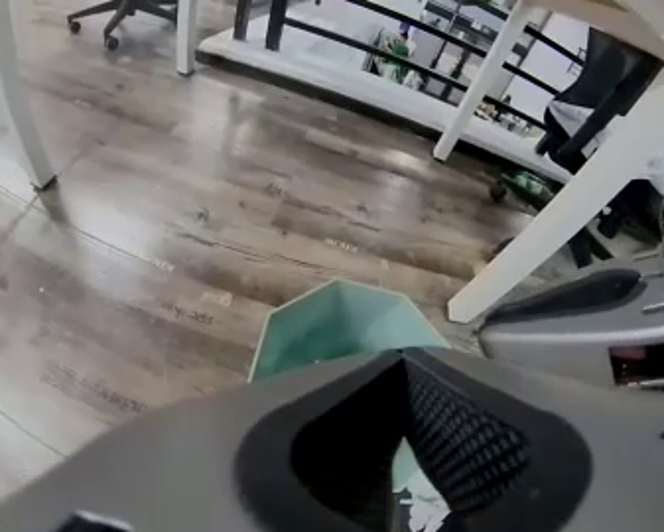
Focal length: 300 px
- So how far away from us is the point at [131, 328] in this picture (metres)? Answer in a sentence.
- In this image, the depth of the point at [131, 328] is roughly 0.520m.
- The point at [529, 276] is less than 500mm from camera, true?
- No
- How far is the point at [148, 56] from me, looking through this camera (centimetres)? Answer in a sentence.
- The distance between the lens and the point at [148, 56] is 97.3cm.
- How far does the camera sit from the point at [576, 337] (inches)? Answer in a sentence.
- The distance from the camera to the point at [576, 337] is 4.1in.
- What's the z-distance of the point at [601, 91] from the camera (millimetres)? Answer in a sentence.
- Relative to the camera, the point at [601, 91] sits at a depth of 546mm.
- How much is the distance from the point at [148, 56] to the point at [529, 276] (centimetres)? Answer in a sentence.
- The 3D distance between the point at [148, 56] and the point at [529, 276] comes to 164.6cm.
